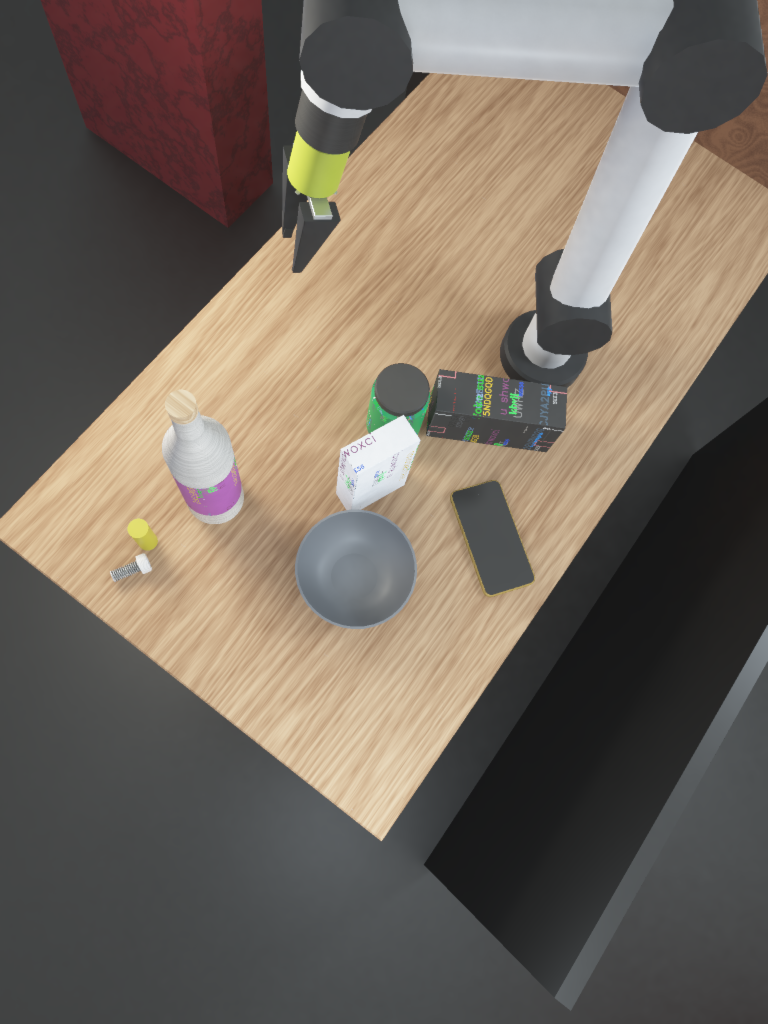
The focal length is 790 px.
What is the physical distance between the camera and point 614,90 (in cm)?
132.3

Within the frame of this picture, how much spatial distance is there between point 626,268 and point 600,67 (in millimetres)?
619

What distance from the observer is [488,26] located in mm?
628

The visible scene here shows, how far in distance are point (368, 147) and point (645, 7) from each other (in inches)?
27.44

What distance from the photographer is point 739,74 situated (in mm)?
614

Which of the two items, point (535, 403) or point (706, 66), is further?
point (535, 403)

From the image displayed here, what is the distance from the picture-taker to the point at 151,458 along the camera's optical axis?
106.6cm

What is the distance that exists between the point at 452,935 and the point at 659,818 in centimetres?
99.9

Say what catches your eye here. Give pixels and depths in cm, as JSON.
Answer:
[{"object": "phone", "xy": [492, 538], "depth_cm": 106.9}, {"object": "box", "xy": [376, 464], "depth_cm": 91.6}]

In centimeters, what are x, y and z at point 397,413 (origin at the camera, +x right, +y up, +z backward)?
(1.7, 12.4, -98.9)

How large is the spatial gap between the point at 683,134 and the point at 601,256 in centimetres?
18.0

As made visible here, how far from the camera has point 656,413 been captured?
1.156 m

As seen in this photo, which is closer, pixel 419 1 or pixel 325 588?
pixel 419 1

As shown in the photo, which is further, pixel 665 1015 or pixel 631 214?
pixel 665 1015

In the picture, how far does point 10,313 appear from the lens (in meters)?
1.976

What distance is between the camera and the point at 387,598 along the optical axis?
102.6cm

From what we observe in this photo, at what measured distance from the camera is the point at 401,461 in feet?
3.173

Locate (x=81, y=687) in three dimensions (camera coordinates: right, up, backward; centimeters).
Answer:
(-66.6, -38.7, -173.6)
